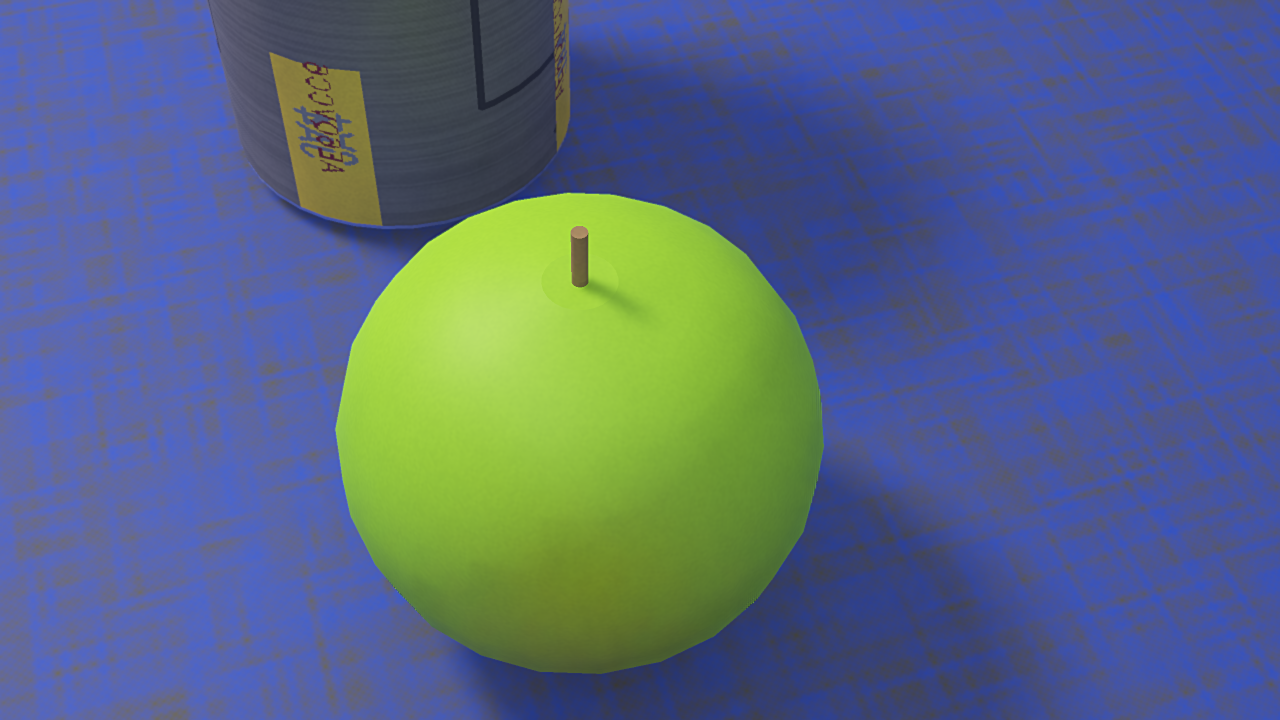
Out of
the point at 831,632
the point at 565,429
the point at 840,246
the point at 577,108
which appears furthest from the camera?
the point at 577,108

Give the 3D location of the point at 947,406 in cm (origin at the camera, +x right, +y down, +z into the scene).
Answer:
(6.0, 0.9, 30.5)

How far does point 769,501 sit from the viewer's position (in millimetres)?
229

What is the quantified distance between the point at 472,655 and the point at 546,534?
0.059 meters

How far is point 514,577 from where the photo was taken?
221mm

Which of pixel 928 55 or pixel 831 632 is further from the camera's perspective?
pixel 928 55

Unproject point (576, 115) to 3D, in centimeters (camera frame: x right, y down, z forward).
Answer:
(-1.5, -5.6, 35.7)

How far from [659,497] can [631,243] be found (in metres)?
0.040

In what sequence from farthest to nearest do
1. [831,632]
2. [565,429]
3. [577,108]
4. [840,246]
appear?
1. [577,108]
2. [840,246]
3. [831,632]
4. [565,429]

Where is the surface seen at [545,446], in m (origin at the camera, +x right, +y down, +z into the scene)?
(-0.013, 0.012, 0.216)

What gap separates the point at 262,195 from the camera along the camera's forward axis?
13.31 inches

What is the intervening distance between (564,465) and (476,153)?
119 millimetres

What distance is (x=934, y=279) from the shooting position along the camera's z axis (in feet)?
1.072

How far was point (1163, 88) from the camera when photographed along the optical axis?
1.206 ft

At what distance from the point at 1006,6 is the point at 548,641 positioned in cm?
22.9

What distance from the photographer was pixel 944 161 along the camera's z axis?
0.350m

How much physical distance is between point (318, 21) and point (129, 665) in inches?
4.71

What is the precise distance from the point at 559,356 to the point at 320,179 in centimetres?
11.9

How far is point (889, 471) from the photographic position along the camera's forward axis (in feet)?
0.968

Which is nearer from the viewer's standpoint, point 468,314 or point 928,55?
point 468,314

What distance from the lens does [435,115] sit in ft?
1.001

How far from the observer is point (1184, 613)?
27.7 cm

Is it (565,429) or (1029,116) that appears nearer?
(565,429)
